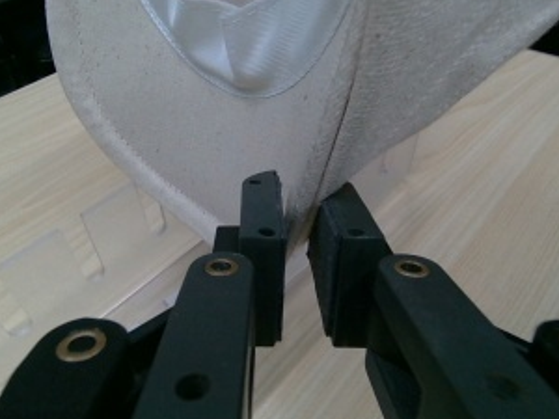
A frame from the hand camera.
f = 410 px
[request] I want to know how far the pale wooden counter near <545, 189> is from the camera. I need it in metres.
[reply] 0.267 m.
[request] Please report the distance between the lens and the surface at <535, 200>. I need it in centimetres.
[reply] Its depth is about 26.0 cm.
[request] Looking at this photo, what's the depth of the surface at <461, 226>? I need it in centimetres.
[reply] Its depth is about 24.8 cm.
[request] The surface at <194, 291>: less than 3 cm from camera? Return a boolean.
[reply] false
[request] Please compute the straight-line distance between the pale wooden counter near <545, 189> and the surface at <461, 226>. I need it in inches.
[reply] Close to 2.7 in.
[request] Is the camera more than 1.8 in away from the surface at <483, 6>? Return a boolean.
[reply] true
